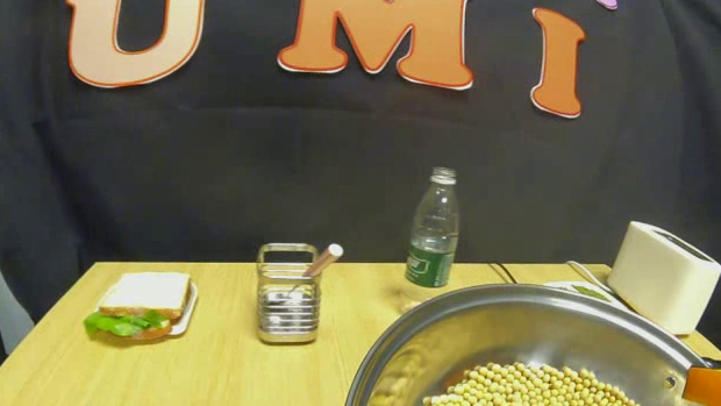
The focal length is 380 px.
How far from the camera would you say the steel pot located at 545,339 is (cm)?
The camera is 24 centimeters from the steel pot located at 545,339.
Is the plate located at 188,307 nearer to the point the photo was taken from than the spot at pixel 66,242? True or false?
True
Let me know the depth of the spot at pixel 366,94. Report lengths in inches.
27 inches from the camera.
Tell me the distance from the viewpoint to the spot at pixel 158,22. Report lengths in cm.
55 centimeters or so.
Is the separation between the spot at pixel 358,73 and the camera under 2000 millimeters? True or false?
True
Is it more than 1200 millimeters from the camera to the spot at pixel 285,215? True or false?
False
